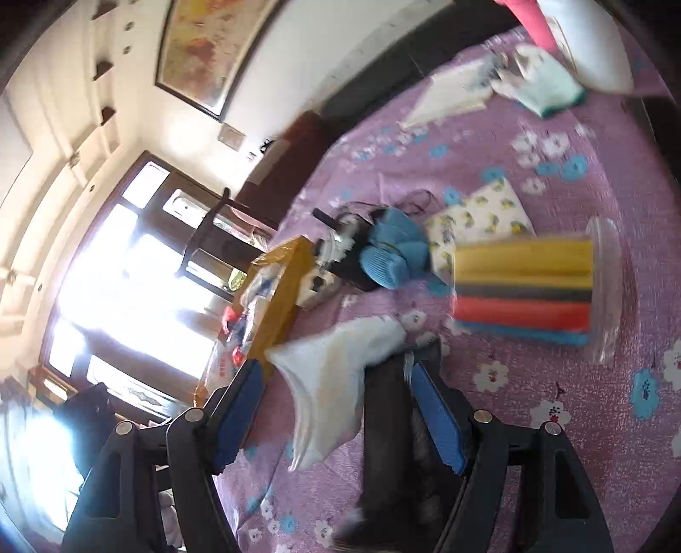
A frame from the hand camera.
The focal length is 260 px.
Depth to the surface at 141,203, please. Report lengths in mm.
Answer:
2531 mm
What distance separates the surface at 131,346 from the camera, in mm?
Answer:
2442 mm
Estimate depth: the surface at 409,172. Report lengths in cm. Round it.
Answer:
29 cm
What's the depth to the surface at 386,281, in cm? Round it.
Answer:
18 cm
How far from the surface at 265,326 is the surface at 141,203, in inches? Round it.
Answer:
138 in
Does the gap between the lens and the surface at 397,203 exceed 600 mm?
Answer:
No
